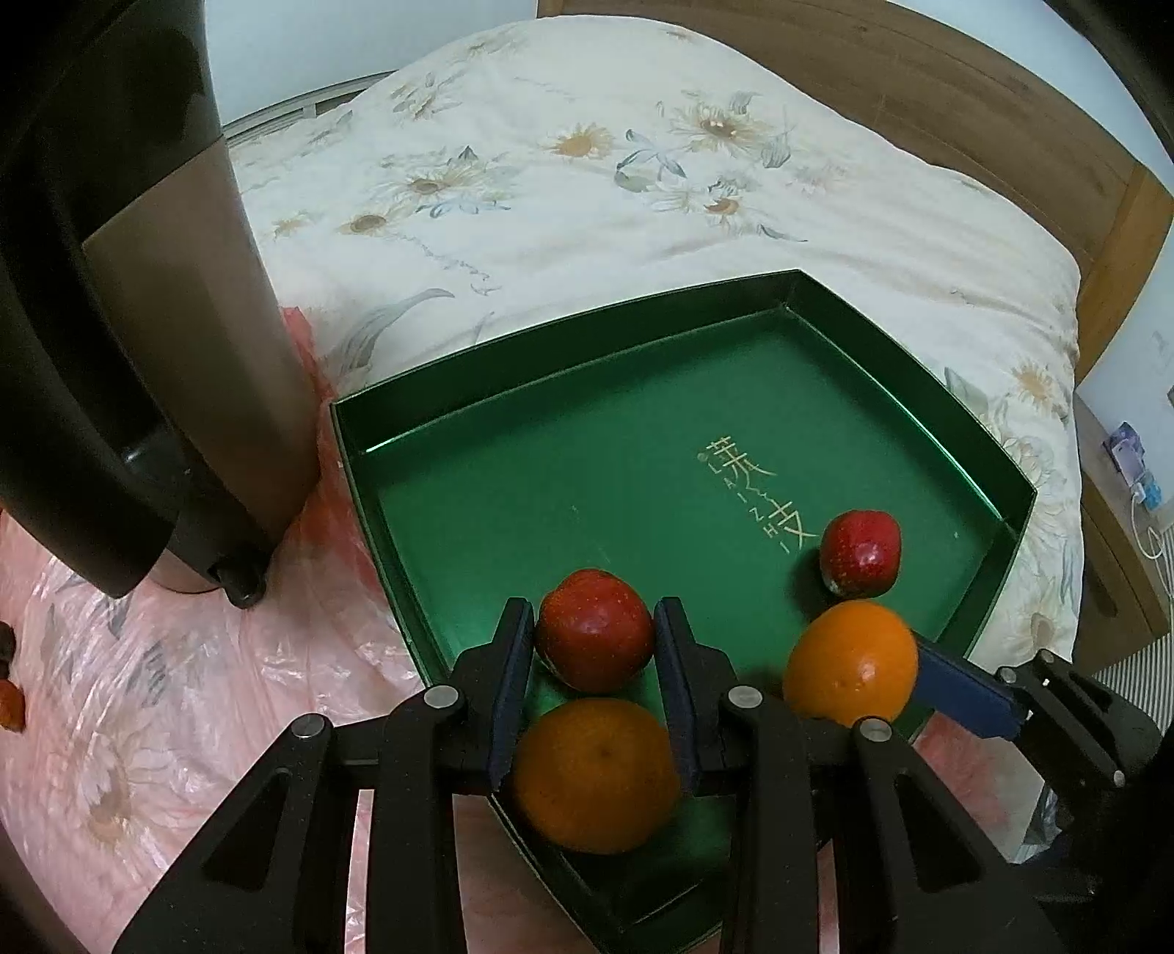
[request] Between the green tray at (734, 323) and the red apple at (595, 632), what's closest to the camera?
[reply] The red apple
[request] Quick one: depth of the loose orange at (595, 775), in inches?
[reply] 3.5 inches
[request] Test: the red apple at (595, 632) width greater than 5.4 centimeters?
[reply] Nope
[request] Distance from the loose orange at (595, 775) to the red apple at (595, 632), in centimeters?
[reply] 3.6 centimeters
